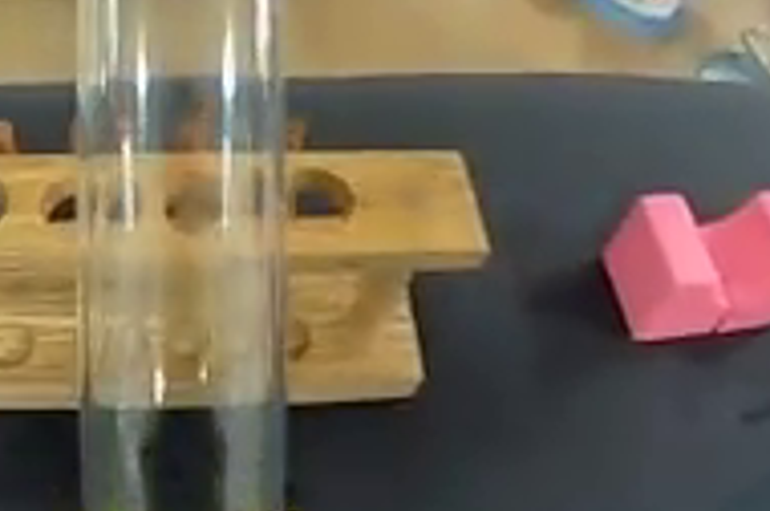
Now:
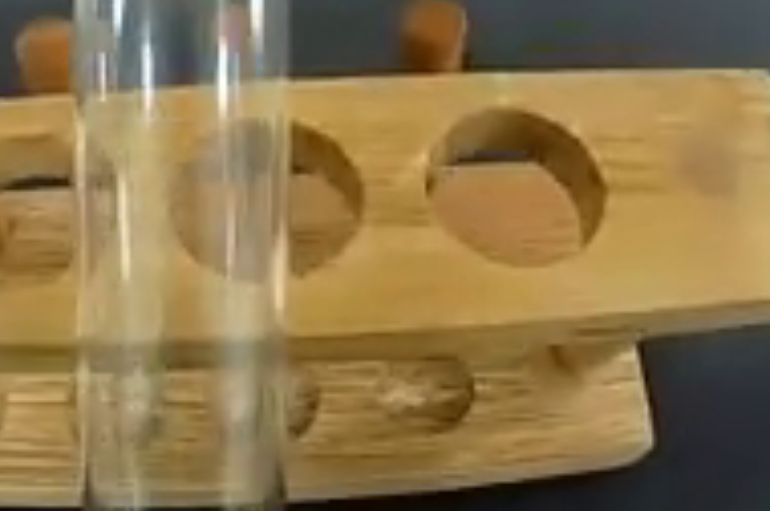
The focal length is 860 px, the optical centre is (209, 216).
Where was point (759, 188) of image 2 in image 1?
[438, 206]
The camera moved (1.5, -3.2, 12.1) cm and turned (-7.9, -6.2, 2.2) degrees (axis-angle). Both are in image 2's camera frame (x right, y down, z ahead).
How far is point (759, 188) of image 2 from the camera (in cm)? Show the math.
Same point in image 1: (438, 206)
Lens distortion: too large to triangulate
Estimated depth ≈ 9.2 cm
